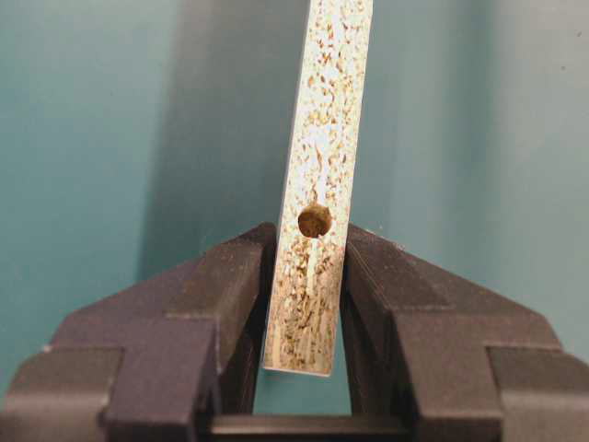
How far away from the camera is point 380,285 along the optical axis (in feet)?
0.32

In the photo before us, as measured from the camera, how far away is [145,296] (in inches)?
3.62

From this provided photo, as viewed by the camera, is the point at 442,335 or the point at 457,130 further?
the point at 457,130

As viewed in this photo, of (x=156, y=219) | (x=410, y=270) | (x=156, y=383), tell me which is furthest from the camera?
(x=156, y=219)

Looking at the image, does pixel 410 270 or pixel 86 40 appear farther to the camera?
pixel 86 40

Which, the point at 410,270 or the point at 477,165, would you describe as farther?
the point at 477,165

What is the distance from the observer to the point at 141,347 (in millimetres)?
76

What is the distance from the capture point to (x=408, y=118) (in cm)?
17.7

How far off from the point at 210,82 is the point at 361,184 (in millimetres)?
54

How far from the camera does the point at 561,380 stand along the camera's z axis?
0.229 ft

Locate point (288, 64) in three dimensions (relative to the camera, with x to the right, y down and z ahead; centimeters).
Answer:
(0.1, -4.5, 17.4)

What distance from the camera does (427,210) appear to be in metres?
0.17

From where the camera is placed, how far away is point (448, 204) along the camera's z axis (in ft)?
0.57

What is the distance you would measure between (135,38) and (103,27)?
0.01m

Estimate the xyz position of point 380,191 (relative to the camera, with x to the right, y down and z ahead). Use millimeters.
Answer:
(29, -8, 173)

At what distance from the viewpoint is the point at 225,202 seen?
168mm

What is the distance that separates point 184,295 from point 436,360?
40 millimetres

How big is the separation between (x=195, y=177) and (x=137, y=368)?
3.96 inches

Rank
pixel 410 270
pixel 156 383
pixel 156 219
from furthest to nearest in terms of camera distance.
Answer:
pixel 156 219
pixel 410 270
pixel 156 383

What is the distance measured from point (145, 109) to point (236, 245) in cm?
6.5

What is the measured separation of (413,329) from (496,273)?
104 millimetres

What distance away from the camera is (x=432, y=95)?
17.9cm

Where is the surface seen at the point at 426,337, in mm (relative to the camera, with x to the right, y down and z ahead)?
(19, 16, 79)
